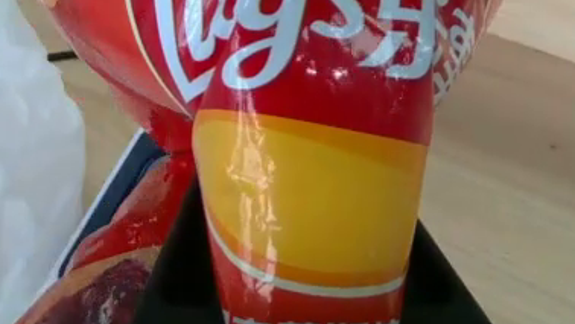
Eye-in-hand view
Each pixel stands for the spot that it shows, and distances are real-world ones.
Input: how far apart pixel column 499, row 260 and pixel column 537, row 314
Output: about 3.5 centimeters
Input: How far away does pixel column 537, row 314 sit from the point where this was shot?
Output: about 28.4 centimeters
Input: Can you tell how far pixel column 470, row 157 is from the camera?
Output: about 35.2 centimeters
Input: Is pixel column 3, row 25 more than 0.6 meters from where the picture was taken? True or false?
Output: false
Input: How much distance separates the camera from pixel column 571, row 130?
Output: about 38.1 centimeters
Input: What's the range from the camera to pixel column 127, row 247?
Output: about 10.9 centimeters
